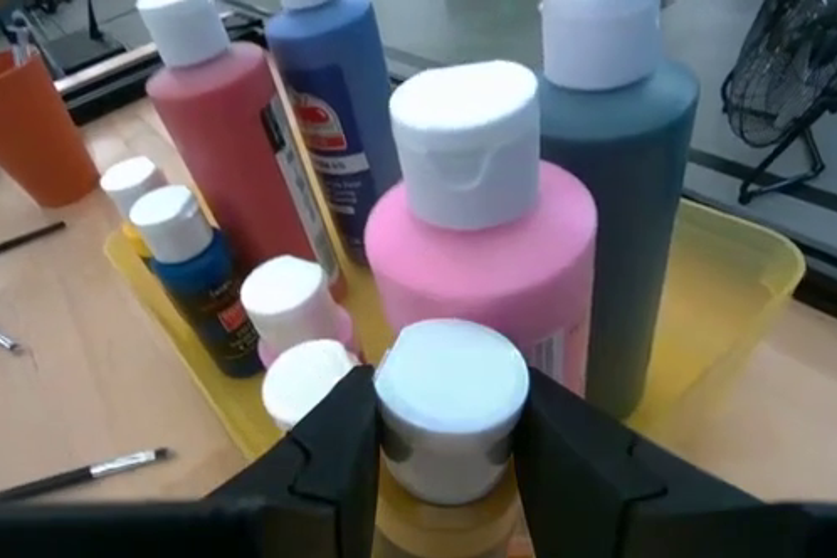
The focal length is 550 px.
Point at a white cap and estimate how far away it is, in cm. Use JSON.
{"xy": [464, 106], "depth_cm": 9.3}
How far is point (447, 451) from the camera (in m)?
0.087
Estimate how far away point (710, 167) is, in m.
1.630
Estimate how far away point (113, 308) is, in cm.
34.4
